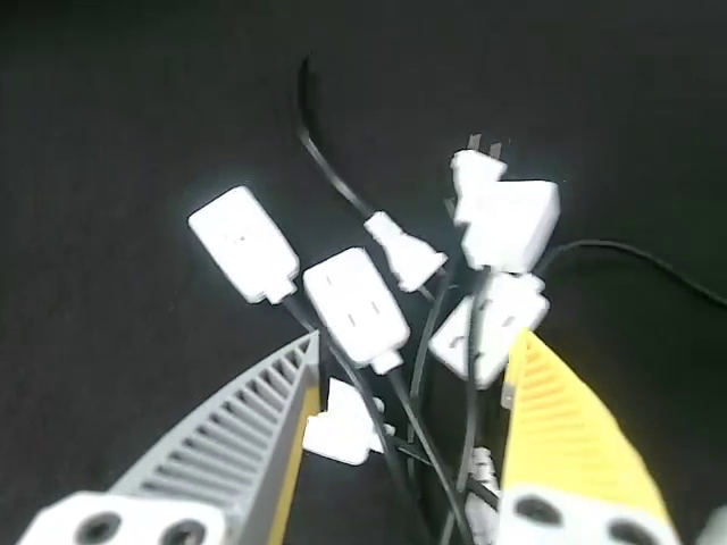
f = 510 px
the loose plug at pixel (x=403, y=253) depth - 23.8 cm
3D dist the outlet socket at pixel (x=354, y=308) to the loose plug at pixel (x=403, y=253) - 3.7 cm
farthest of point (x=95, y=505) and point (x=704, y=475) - point (x=704, y=475)
